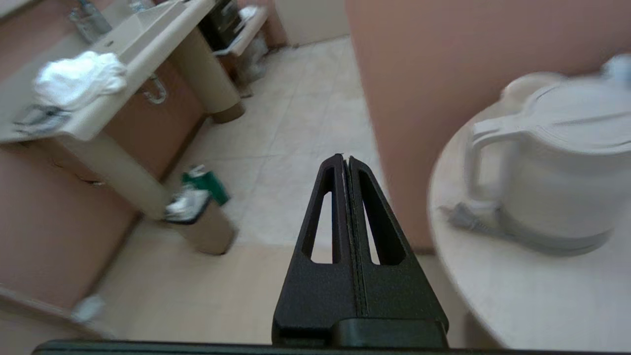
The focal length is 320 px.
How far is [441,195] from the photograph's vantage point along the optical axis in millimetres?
534

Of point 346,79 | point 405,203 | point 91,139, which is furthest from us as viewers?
point 346,79

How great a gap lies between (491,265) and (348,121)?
1530mm

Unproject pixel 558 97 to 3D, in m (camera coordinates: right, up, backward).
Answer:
(0.271, 0.092, -0.362)

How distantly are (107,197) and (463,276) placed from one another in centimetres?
183.8

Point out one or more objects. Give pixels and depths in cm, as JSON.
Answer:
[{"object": "kettle", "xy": [562, 167], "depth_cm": 33.6}]

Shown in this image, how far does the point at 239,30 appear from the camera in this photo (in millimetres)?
2270

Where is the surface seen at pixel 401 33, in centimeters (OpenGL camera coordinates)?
(16.6, 29.2, -64.5)

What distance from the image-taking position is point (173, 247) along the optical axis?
1.693 metres

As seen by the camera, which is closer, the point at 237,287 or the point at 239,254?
the point at 237,287

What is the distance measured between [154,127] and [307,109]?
3.164 feet

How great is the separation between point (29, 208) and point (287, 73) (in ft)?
5.782

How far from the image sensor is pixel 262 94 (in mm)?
2385

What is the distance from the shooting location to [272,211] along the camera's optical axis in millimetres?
1626

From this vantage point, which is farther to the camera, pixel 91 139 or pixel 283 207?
pixel 283 207

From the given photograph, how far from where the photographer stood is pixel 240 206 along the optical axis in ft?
5.655

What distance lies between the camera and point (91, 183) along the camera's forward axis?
1.616 metres

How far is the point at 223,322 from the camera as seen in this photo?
1344 mm
